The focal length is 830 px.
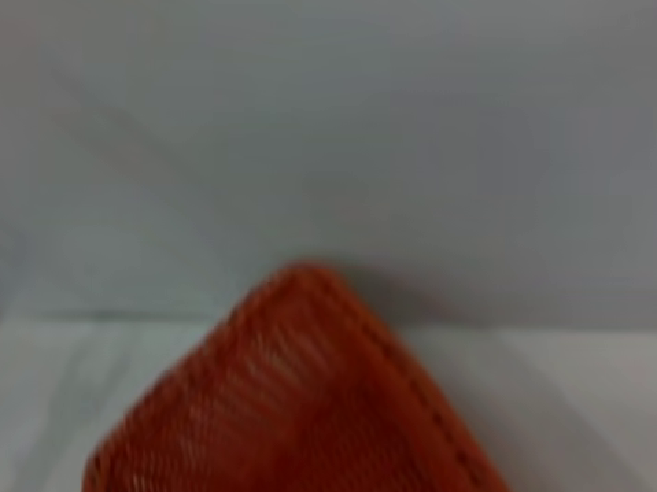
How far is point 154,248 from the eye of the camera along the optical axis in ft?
1.82

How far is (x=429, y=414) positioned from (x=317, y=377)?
164 millimetres

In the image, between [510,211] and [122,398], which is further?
[122,398]

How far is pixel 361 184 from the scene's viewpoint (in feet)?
1.25

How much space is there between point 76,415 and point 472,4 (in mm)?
567

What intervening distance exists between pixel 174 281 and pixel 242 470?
149mm

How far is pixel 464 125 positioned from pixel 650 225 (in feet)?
0.28

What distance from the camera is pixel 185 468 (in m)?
0.51

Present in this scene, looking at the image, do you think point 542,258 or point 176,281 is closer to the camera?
point 542,258

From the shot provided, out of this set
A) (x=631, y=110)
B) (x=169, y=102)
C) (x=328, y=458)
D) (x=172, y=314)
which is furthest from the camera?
(x=172, y=314)

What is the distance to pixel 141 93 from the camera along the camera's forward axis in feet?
1.24

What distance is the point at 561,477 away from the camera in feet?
1.31

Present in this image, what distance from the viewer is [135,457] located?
49.4 centimetres

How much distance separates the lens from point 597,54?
0.26 meters

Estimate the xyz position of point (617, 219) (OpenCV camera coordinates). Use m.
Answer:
(0.116, -0.010, 0.339)

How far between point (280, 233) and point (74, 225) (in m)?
0.18

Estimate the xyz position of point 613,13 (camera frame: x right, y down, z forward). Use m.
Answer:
(0.083, -0.068, 0.247)

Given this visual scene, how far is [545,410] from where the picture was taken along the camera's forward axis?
0.42 metres

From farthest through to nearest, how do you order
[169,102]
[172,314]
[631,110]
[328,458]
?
[172,314] → [328,458] → [169,102] → [631,110]

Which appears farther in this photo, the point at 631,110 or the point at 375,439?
the point at 375,439

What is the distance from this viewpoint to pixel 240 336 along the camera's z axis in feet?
1.64

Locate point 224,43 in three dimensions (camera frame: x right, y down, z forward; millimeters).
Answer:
(-40, -78, 322)

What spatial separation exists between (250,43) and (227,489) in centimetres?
31.7
